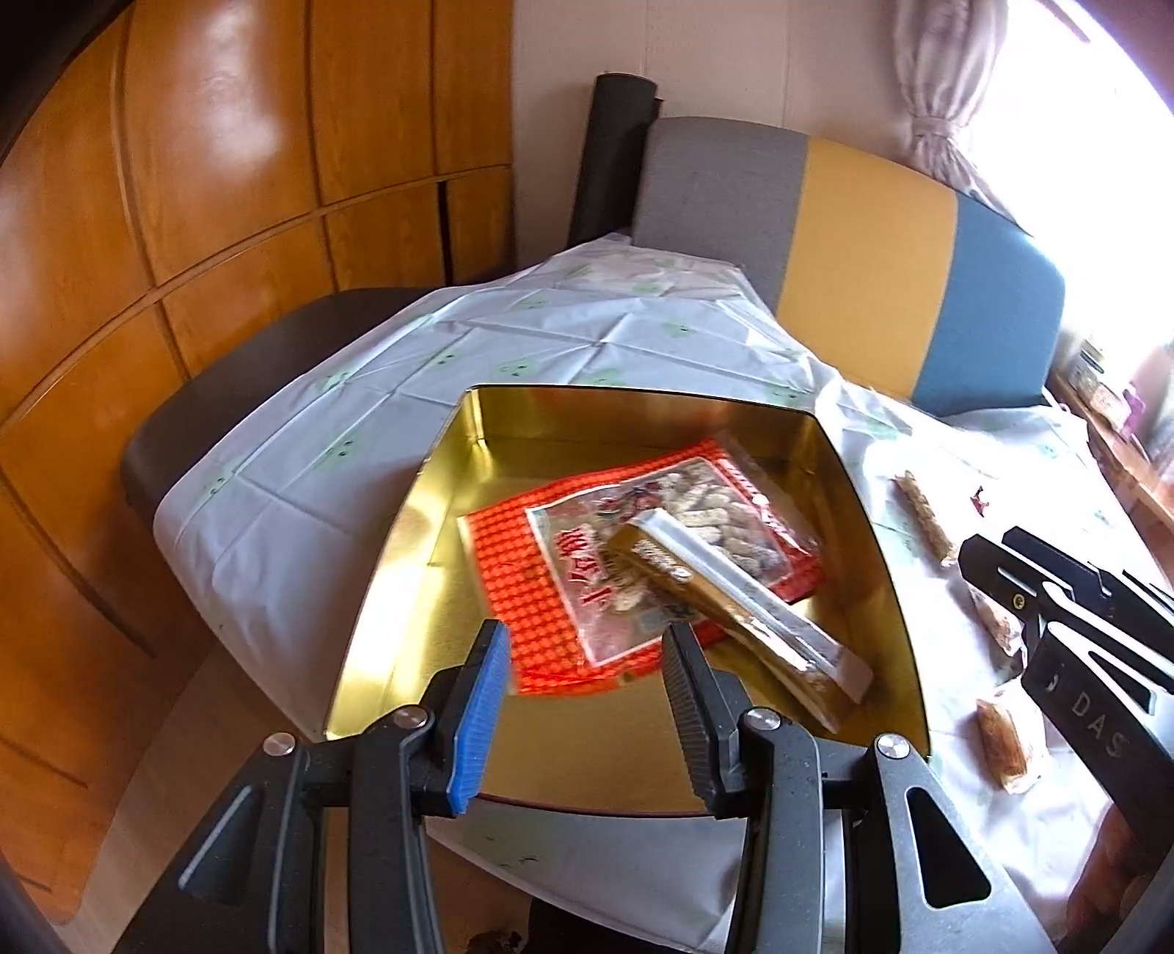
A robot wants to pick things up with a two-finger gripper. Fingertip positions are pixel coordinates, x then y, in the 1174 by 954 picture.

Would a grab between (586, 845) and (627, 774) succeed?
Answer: Yes

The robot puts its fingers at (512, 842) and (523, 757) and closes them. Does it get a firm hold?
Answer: Yes

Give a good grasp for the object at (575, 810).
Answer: [[592, 837], [599, 782]]

